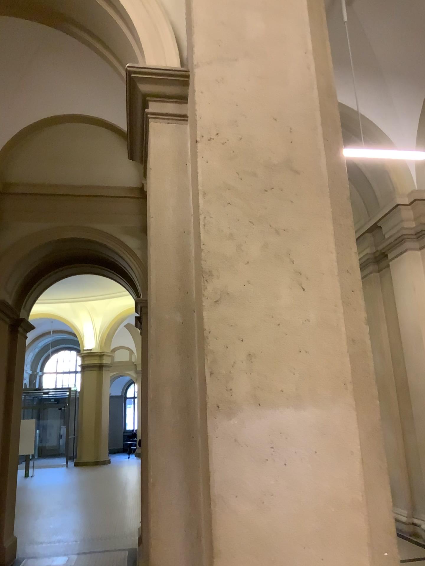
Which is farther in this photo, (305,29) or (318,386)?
(305,29)

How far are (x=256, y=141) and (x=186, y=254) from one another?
21.4 inches

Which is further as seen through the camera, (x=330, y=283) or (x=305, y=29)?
(x=305, y=29)

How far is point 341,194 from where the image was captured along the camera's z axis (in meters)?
2.05

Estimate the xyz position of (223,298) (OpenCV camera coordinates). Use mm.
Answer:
(44, 78, 1712)

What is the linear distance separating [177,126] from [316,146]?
62cm

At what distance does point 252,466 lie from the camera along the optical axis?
1559 mm

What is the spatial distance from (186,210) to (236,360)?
71 cm

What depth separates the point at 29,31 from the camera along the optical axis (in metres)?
2.80

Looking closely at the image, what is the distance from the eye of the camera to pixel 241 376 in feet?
5.38

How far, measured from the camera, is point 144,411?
175 cm

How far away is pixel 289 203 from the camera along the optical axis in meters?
1.86

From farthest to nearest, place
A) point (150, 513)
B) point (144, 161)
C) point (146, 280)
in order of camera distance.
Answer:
point (144, 161) → point (146, 280) → point (150, 513)

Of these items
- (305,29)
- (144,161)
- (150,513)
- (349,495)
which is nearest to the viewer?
(349,495)

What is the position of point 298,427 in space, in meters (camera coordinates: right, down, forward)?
(0.30, 0.51, 1.62)

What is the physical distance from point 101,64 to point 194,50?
99 cm

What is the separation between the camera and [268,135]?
194 centimetres

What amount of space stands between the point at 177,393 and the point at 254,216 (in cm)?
74

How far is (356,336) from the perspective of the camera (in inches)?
76.3

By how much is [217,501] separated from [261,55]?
178 centimetres

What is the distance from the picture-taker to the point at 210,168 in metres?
1.87

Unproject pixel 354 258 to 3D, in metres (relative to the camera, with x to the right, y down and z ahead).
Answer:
(0.63, -0.08, 2.09)

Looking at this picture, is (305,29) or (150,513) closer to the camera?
(150,513)
